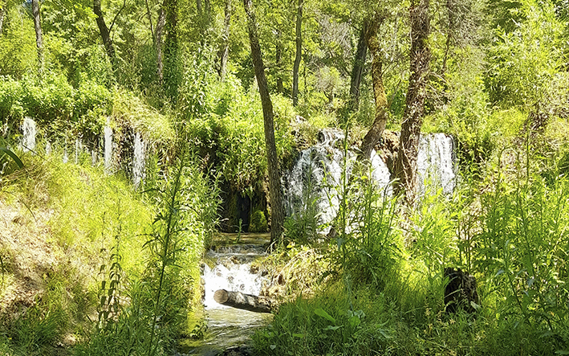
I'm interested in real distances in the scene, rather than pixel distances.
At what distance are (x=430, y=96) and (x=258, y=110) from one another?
4131mm

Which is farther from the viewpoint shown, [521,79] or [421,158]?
[421,158]

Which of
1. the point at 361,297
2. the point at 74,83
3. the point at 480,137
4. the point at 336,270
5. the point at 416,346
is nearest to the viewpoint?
the point at 416,346

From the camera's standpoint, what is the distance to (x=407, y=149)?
685cm

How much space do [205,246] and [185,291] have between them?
244cm

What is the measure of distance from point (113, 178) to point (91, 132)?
5.41 feet

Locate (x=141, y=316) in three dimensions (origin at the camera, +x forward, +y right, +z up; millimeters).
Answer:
(3290, -1124, -1085)

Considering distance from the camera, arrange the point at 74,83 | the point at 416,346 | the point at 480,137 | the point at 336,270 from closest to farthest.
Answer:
the point at 416,346 < the point at 336,270 < the point at 74,83 < the point at 480,137

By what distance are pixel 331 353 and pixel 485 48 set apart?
10.9 metres

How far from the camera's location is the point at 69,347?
348 cm

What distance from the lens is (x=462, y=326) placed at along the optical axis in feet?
10.8

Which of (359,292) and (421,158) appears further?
(421,158)

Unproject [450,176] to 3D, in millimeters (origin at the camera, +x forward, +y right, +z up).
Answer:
(12030, 4738, 49)

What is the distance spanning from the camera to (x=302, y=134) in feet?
33.1

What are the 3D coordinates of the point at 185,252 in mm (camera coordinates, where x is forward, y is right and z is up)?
(5193, -1228, -927)

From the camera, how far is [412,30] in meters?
6.79

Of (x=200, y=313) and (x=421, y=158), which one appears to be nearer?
(x=200, y=313)

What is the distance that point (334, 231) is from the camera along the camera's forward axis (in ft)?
20.8

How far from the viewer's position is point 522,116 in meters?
12.5

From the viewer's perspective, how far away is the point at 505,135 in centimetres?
1182

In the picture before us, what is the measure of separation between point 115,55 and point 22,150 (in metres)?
5.96

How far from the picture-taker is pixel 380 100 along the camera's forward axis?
8423 mm

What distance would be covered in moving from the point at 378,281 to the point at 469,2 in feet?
20.4
